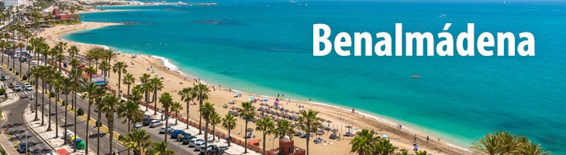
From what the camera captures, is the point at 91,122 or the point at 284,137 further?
the point at 91,122

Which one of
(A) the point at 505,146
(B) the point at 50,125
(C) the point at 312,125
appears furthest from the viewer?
(B) the point at 50,125

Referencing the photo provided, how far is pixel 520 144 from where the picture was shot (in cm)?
3869

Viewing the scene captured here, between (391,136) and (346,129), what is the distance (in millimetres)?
7584

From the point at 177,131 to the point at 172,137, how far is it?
1.20m

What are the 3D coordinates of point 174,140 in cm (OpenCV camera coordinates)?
(-1584, 925, 6662)

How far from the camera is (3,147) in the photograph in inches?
2290

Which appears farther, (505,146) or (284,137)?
(284,137)

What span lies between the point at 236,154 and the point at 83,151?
20.0 meters

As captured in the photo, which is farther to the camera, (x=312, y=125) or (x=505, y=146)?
(x=312, y=125)

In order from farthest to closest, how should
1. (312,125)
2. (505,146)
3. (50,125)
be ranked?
(50,125), (312,125), (505,146)

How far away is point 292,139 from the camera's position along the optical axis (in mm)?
65438

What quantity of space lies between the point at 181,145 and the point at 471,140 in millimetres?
48104

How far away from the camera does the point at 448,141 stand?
251ft

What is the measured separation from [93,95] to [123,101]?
441 cm

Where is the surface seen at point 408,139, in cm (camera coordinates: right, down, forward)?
(2071, 1032, 7525)

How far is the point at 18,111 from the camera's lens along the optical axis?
76.9 m

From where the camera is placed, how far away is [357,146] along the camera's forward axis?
44125 mm

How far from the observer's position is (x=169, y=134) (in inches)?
2724

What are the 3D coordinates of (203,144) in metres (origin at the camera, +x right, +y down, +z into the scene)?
(-11.03, 9.31, 63.16)

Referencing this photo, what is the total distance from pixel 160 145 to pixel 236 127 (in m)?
35.9

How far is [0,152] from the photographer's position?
54469 mm

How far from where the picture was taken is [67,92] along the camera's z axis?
216 feet
